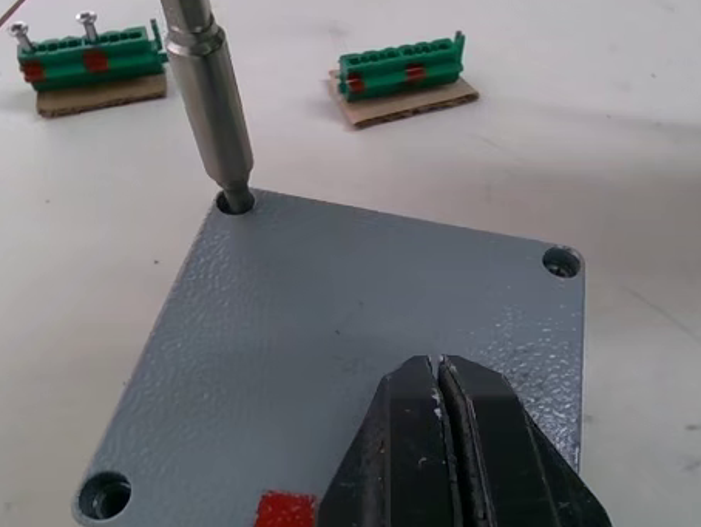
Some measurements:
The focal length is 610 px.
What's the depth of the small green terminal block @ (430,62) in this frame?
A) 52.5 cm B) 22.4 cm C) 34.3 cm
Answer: B)
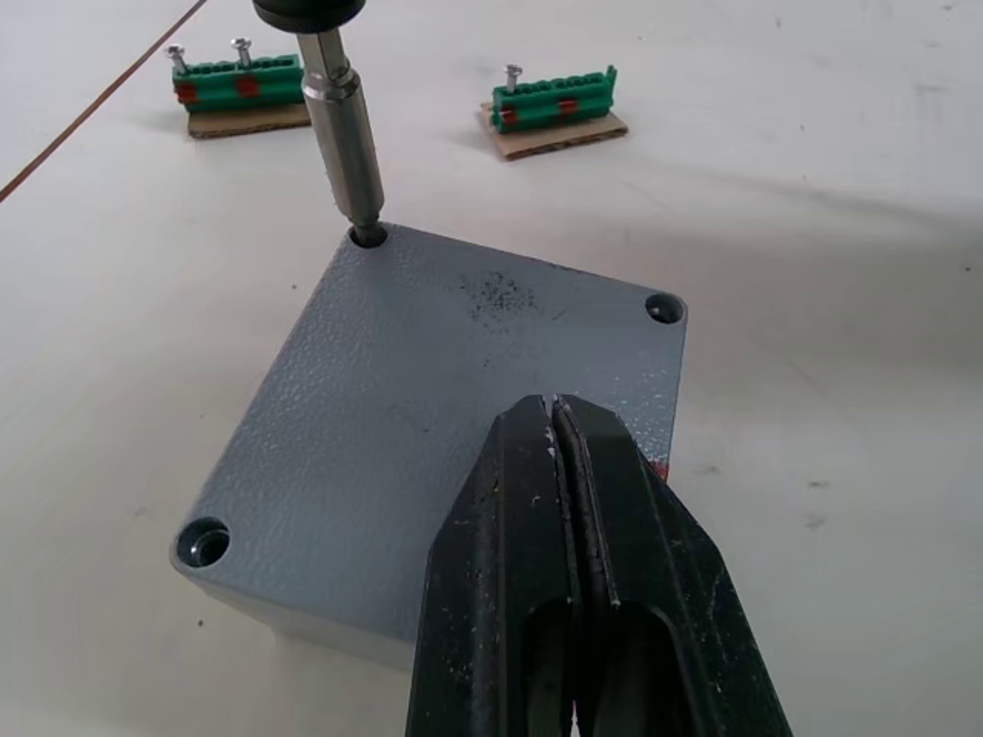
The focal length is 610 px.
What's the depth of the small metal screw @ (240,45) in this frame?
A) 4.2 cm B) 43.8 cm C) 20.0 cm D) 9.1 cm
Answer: C)
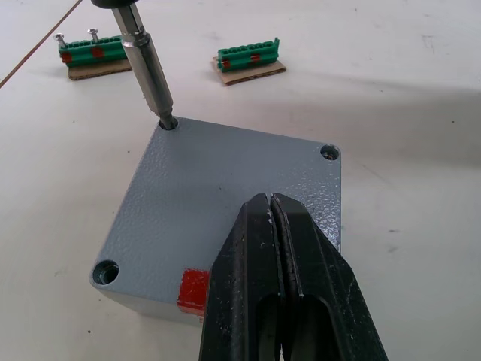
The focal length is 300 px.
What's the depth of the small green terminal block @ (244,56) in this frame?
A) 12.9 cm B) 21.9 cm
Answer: B)
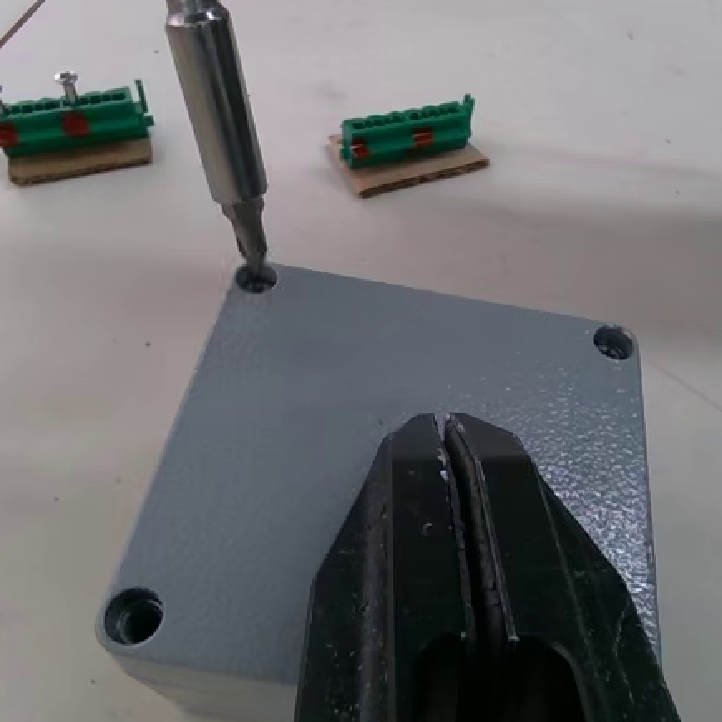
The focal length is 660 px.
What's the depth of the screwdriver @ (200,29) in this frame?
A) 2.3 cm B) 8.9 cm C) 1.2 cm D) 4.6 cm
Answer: B)
